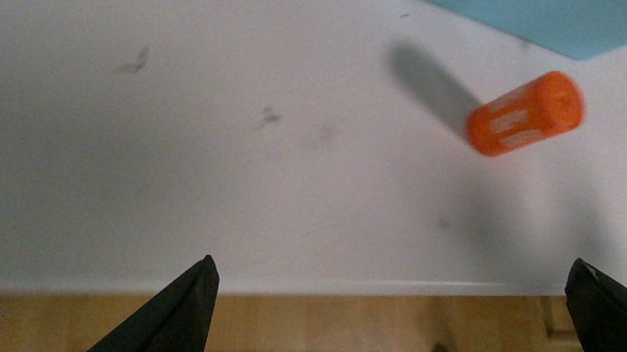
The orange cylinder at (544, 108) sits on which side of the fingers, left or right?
right

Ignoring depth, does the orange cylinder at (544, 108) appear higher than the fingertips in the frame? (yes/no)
yes

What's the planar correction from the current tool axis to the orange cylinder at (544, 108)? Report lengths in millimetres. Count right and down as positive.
(129, 39)

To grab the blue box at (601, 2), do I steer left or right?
right

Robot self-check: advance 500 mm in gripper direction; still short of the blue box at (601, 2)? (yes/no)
no

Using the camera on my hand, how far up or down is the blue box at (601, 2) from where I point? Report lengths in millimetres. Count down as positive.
-16

